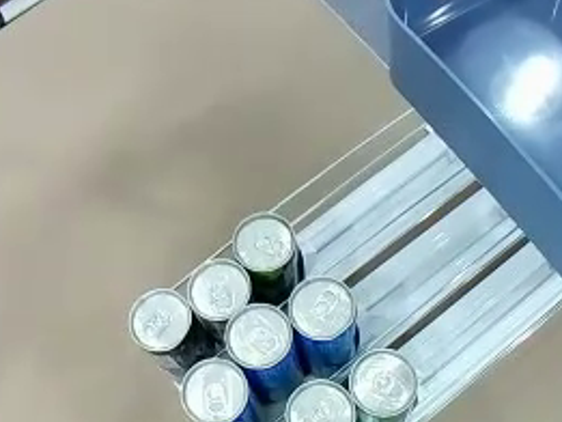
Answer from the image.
<question>Does the spot at (41,324) lie beyond 190cm of the camera?</question>
<answer>No.</answer>
<question>Estimate the camera's range to the spot at (496,371). Tell me briefly.</question>
<answer>Roughly 68.7cm.</answer>
<question>Depth reading at the spot at (57,259)? Tell me briefly.</question>
<answer>Roughly 78.2cm.</answer>
<question>camera to the spot at (263,412) distance pls
Tell me briefly.</question>
<answer>68.1cm, roughly.</answer>
<question>So how far away from us is the spot at (511,97) in this picture? Tell me briefly.</question>
<answer>It's 57.7cm away.</answer>
<question>Which of the spot at (255,246) and the spot at (354,283) is the camera farther from? Tell me briefly.</question>
<answer>I think the spot at (354,283).</answer>
<question>How far does the spot at (354,283) sit from the spot at (57,259)? Tell me briefly.</question>
<answer>It's about 30.6cm.</answer>
